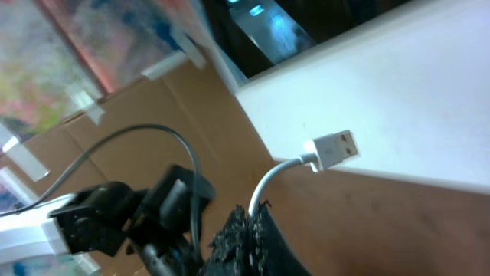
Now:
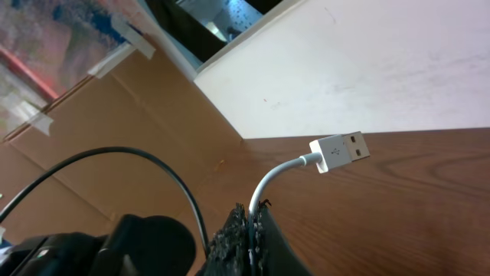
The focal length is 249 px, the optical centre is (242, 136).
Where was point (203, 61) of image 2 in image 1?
[247, 77]
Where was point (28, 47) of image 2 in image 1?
[96, 44]
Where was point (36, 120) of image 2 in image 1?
[90, 109]
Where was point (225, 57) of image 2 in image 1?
[270, 77]
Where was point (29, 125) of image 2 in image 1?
[83, 113]
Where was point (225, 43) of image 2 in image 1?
[273, 64]
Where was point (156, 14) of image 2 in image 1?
[211, 28]
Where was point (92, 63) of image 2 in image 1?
[147, 65]
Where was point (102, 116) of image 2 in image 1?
[146, 115]
